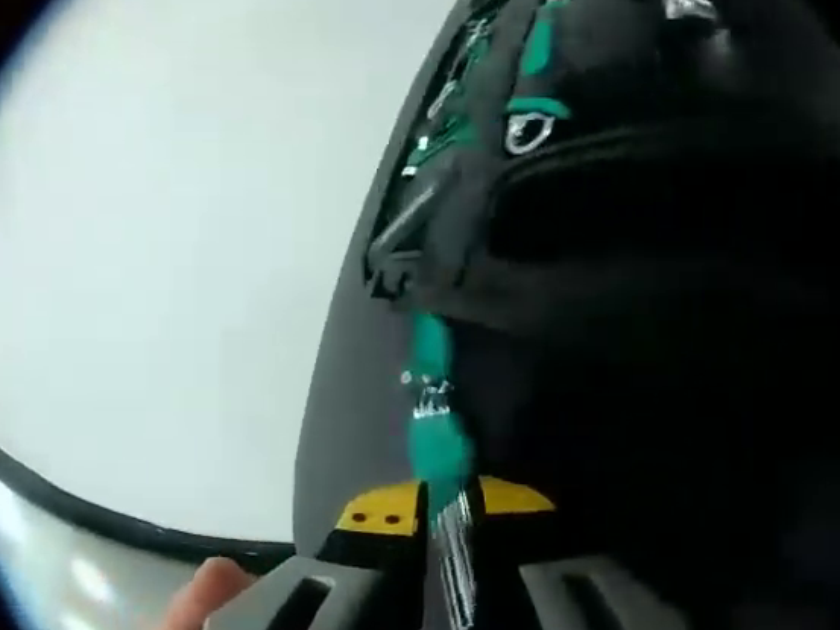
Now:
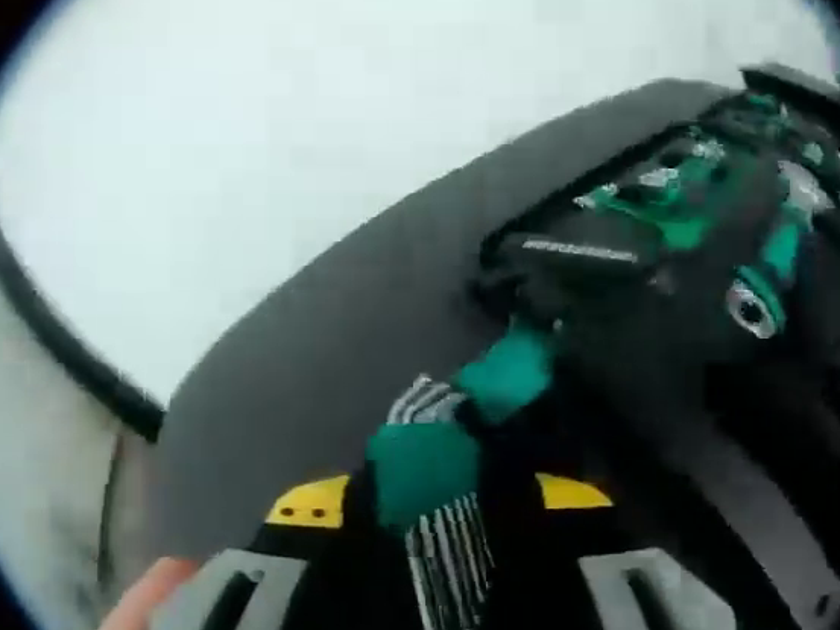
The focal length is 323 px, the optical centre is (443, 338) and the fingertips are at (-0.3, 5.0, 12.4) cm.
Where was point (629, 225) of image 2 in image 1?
[436, 158]
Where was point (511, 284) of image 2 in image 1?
[380, 280]
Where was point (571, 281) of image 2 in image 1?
[404, 246]
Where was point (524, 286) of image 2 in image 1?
[385, 275]
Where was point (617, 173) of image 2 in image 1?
[423, 124]
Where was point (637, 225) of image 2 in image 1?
[442, 152]
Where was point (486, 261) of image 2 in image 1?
[367, 278]
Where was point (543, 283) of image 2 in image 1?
[391, 263]
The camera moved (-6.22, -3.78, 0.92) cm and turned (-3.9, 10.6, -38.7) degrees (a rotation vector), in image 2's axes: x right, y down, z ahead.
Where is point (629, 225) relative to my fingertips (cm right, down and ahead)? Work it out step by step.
Match in image 1: (436, 158)
Lens distortion: too large to triangulate
Depth by eye ≈ 14.0 cm
Right of the camera ≈ 9.7 cm
Down from the camera ≈ -5.9 cm
From the fingertips = (right, down, depth) - fingertips = (9.7, -5.9, 14.0) - (-0.3, 5.0, 12.4) = (10.0, -10.9, 1.6) cm
Between the fingers? no
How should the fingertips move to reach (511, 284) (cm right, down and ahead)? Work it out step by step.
Match in image 1: (380, 280)
Lens distortion: small
Corrected for the turn = (380, 280) rotated by (3.9, -10.6, 38.7) degrees = (380, 207)
Parallax in x = 380 - 511 = -131 px
Pixels from centre = 380 - 443 = -63 px
Depth = (focal length × move right - pixels from centre × move ahead) / parallax = (323 × (-6.22) - (-63) × 0.92) / (-131) = (-2009.06 - (-57.96)) / (-131) = -1951.1 / (-131) = 14.9 cm
Right of the camera = (x - centre x) × depth / focal length = (511 - 443) × 14.9 / 323 = 3.1 cm
Down from the camera = (y - centre y) × depth / focal length = (284 - 338) × 14.9 / 323 = -2.5 cm
From the fingertips = (right, down, depth) - fingertips = (3.1, -2.5, 14.9) - (-0.3, 5.0, 12.4) = (3.4, -7.5, 2.5) cm
Between the fingers? no
